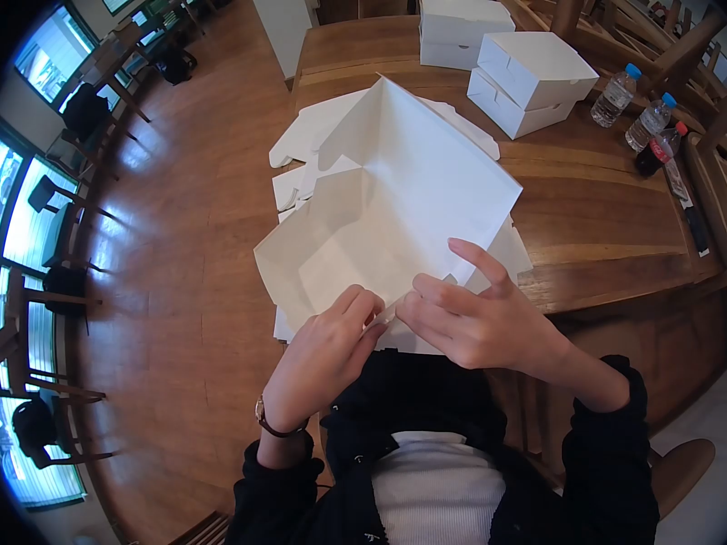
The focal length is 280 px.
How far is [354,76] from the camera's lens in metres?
0.450

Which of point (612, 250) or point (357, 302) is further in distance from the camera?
point (612, 250)

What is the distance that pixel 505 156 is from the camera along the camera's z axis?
1.211 ft

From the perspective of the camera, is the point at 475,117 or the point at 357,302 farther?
the point at 475,117

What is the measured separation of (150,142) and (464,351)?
9.272 feet

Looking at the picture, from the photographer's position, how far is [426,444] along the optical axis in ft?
1.136

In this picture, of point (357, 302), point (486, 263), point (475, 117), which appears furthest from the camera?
point (475, 117)

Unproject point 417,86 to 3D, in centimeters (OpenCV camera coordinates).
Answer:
(9.3, -34.5, 42.8)

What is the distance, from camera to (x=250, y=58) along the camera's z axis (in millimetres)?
1700

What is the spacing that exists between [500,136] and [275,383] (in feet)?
1.517

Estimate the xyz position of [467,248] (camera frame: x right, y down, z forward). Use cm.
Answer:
(6.4, -1.5, 16.4)

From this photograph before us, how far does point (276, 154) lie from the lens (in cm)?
41.7

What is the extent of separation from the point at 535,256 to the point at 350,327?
0.271m

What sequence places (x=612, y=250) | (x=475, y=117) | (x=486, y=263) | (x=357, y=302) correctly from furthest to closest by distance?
(x=475, y=117)
(x=612, y=250)
(x=357, y=302)
(x=486, y=263)

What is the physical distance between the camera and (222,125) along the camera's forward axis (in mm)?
1504

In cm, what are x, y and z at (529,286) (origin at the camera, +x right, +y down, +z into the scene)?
(21.4, 1.7, 31.7)

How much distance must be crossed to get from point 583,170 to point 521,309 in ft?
1.220

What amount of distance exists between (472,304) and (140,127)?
3.354 meters

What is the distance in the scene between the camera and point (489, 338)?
0.175 meters

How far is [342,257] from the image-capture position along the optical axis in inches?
13.73

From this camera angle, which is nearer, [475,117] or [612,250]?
[612,250]

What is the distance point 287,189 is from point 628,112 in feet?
2.621

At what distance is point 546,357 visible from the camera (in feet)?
0.608
